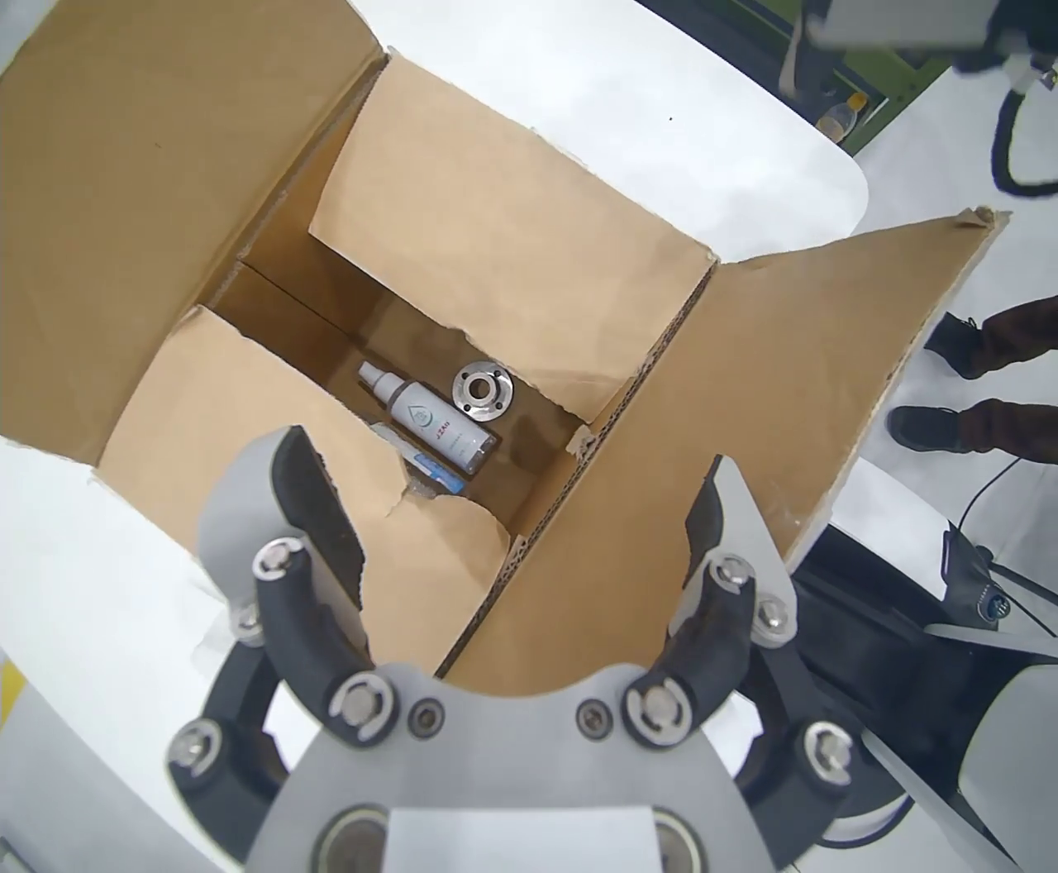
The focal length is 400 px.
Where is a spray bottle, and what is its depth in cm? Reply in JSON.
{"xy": [430, 421], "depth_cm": 32.1}
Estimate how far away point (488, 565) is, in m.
0.210
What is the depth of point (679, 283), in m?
0.212
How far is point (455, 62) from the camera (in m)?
0.392
